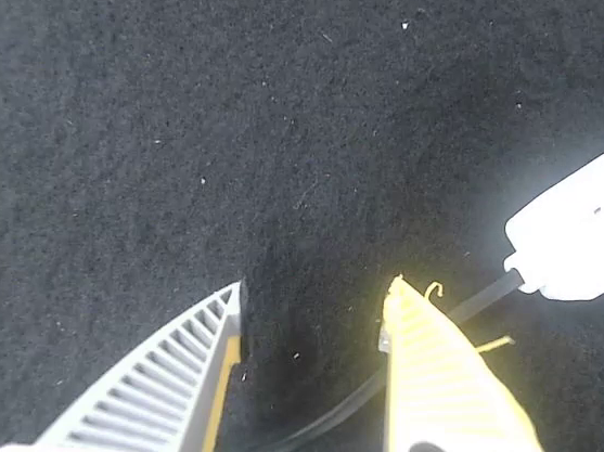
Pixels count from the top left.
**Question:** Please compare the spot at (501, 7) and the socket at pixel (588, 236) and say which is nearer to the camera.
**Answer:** the socket at pixel (588, 236)

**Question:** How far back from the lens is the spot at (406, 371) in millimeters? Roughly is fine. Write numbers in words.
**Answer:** ninety-six millimetres

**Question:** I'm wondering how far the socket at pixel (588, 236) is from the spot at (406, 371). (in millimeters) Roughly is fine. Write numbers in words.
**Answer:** eighty-four millimetres

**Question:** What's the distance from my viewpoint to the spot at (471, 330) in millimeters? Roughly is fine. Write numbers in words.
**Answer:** one hundred forty-nine millimetres

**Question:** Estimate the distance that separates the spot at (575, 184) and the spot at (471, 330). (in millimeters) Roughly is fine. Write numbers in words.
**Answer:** fifty-four millimetres

